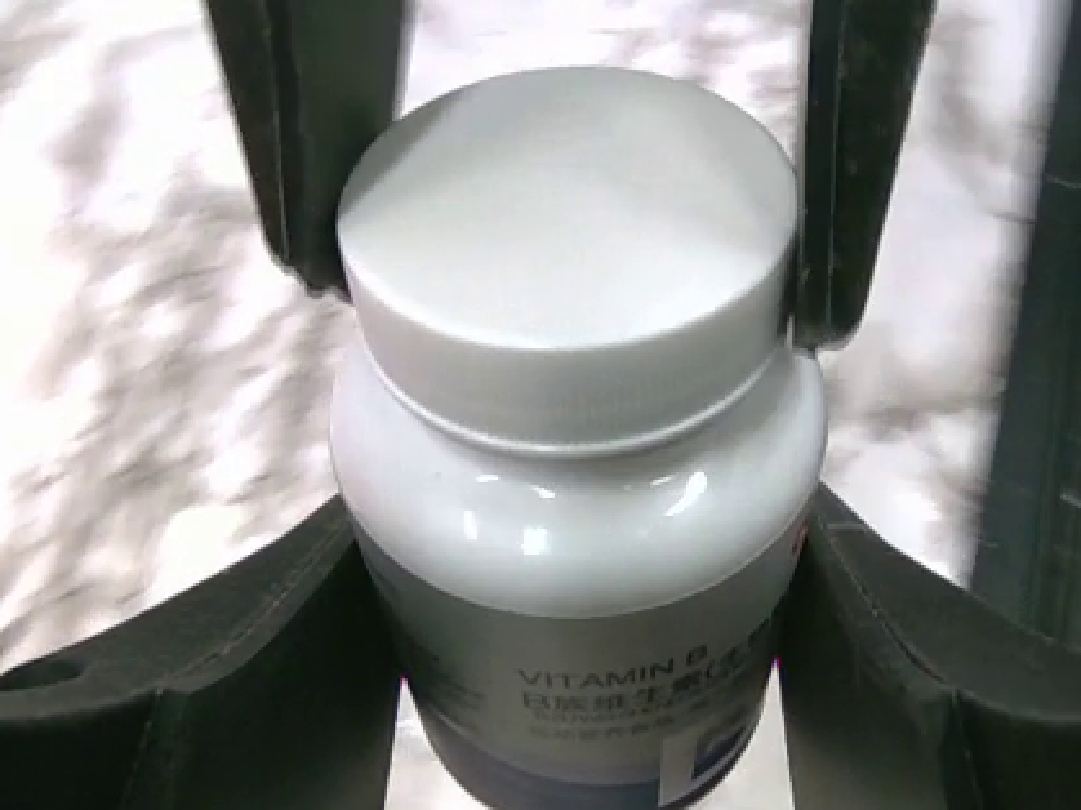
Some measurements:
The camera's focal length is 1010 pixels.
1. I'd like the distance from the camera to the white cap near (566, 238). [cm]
Around 7.8 cm.
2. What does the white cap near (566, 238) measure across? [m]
My estimate is 0.034 m.
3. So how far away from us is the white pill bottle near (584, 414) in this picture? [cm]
Somewhere near 7.5 cm.
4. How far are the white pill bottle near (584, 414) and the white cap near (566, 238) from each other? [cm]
Somewhere around 1.4 cm.
